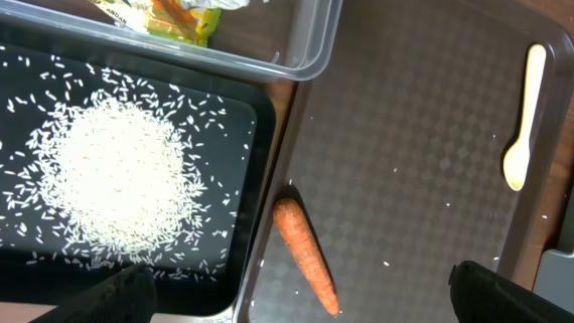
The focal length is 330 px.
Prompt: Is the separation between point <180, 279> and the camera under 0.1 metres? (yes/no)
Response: no

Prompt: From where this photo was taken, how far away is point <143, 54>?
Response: 0.257 metres

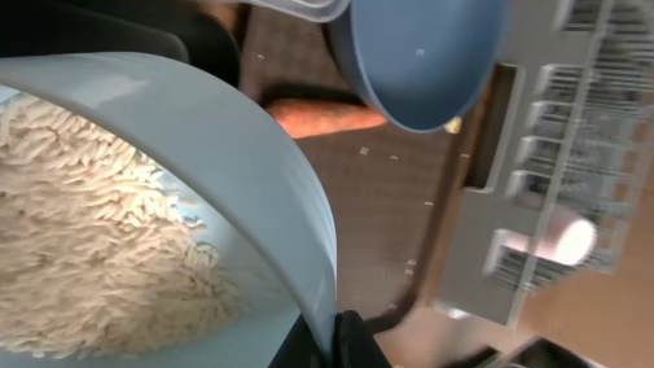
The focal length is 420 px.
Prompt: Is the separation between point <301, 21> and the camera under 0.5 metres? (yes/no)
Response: yes

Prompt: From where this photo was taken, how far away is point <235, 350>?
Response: 0.150 metres

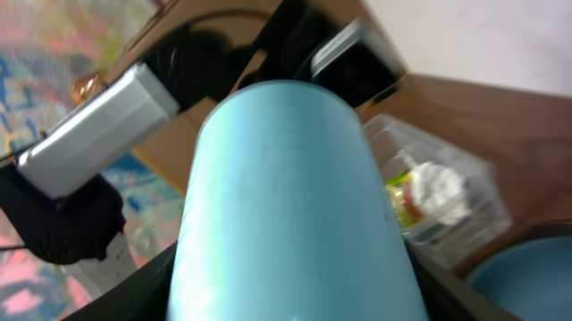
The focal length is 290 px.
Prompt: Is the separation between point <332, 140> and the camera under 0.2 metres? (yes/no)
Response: yes

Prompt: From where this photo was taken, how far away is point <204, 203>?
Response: 0.084 metres

